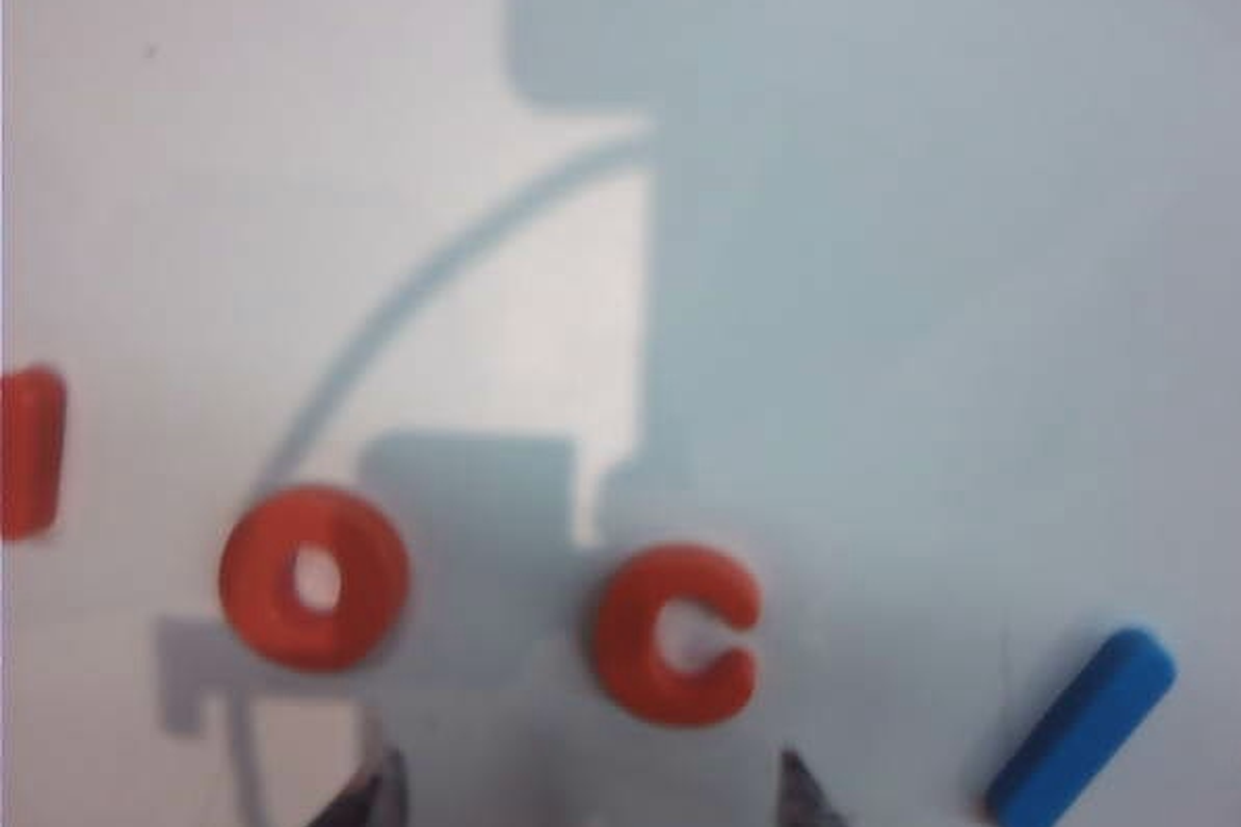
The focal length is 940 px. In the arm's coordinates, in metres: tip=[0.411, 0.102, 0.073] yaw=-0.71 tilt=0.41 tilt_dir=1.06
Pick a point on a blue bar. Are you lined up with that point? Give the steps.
Blue bar: pixel (1129, 676)
Going straight down, the gripper lands at: (633, 651)
Gap right in the picture ≈ 0.063 m
Gap up in the picture ≈ 0.000 m
Picture right, in the arm's axes = (cos(yaw), sin(yaw)) = (cos(-0.71), sin(-0.71)) = (0.758, -0.652)
Picture up, in the arm's axes = (-sin(yaw), cos(yaw)) = (0.652, 0.758)
Move = gap right * picture right + gap up * picture up = 0.063 * (0.758, -0.652) + 0.000 * (0.652, 0.758) = (0.048, -0.041) m
New position = tip + move = (0.411, 0.102) + (0.048, -0.041) = (0.459, 0.061) m
Length of the move = sqrt(0.048^2 + (-0.041)^2) = 0.063 m
Lined up (within 0.02 m)? 0.063 >= 0.02, so no
